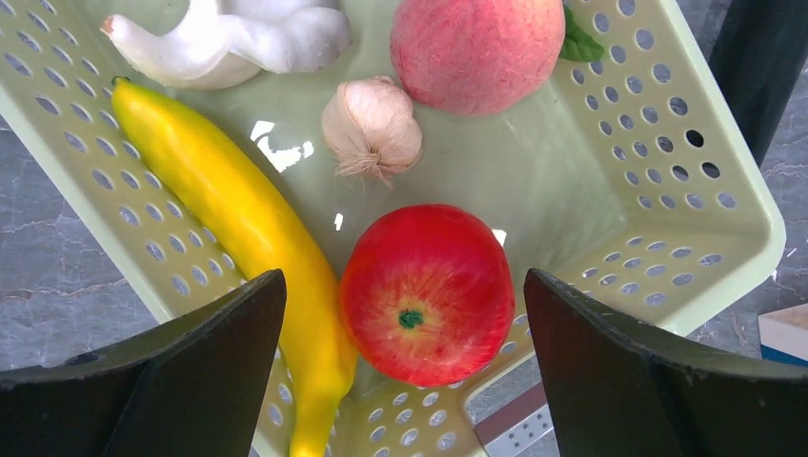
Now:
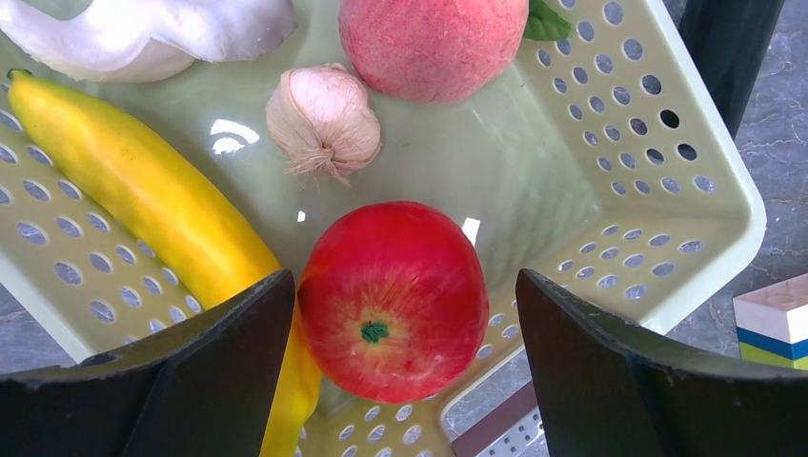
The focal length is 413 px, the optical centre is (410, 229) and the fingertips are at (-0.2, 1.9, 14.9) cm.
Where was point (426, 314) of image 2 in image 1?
[458, 305]
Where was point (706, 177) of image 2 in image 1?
[729, 194]
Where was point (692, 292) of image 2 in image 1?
[709, 301]
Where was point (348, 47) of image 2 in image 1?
[397, 62]
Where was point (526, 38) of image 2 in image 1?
[561, 58]
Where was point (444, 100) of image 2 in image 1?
[482, 113]
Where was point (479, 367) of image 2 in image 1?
[502, 361]
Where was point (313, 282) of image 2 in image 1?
[357, 272]
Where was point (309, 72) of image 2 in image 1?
[362, 85]
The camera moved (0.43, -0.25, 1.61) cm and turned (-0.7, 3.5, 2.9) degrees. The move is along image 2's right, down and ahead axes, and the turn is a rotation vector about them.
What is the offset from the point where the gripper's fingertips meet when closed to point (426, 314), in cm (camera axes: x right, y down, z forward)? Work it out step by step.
Match in image 1: (458, 305)
Lens distortion: small
Without the rotation = (458, 305) rotated by (0.7, -3.5, -2.9) degrees = (436, 298)
Parallax in y = 298 - 314 = -16 px
Pixels from centre = 298 - 229 = 69 px
Depth = (focal length * move down - pixels from centre * move ahead) / parallax = (413 * (-0.25) - 69 * 1.61) / (-16) = (-103.25 - 111.09) / (-16) = -214.34 / (-16) = 13.4 cm
Right of the camera = (x - centre x) * depth / focal length = (426 - 410) * 13.4 / 413 = 0.5 cm
Down from the camera = (y - centre y) * depth / focal length = (314 - 229) * 13.4 / 413 = 2.8 cm
From the fingertips = (right, down, depth) - fingertips = (0.5, 2.8, 13.4) - (-0.2, 1.9, 14.9) = (0.7, 0.9, -1.5) cm
Between the fingers? yes
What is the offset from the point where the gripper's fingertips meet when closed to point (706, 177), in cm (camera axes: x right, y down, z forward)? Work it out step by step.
Match in image 1: (729, 194)
Lens distortion: small
Without the rotation = (729, 194) rotated by (0.7, -3.5, -2.9) degrees = (689, 176)
Parallax in x = 689 - 706 = -17 px
Pixels from centre = 689 - 410 = 279 px
Depth = (focal length * move right - pixels from centre * move ahead) / parallax = (413 * 0.43 - 279 * 1.61) / (-17) = (177.59 - 449.19) / (-17) = -271.6 / (-17) = 16.0 cm
Right of the camera = (x - centre x) * depth / focal length = (706 - 410) * 16.0 / 413 = 11.5 cm
Down from the camera = (y - centre y) * depth / focal length = (177 - 229) * 16.0 / 413 = -2.0 cm
From the fingertips = (right, down, depth) - fingertips = (11.5, -2.0, 16.0) - (-0.2, 1.9, 14.9) = (11.7, -3.9, 1.1) cm
Between the fingers? no
